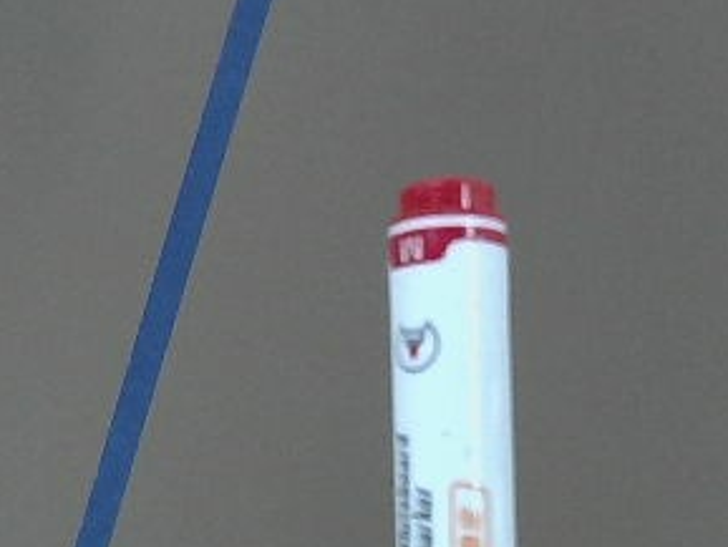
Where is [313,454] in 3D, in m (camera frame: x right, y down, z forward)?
(-0.015, 0.054, 0.347)

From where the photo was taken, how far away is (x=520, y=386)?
13.50 inches

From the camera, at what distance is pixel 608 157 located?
1.132 feet

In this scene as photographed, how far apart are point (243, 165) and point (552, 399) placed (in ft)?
0.378

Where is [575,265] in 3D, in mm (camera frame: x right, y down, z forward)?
(62, -2, 344)

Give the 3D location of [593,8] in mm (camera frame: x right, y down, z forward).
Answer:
(66, -76, 348)

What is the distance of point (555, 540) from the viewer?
0.339 metres

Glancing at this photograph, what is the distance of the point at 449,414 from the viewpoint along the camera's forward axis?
0.130 meters

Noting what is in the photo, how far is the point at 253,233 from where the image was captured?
352 mm

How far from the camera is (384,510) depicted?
344mm

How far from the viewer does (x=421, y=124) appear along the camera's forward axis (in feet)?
1.149

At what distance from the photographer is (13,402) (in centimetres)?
35.6

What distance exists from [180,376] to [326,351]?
4.5cm

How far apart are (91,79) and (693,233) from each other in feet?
0.603

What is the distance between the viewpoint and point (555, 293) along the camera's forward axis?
0.344m

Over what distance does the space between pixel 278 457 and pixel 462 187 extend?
0.226 meters

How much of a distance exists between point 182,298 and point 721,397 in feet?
0.531

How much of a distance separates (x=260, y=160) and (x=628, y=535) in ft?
0.510
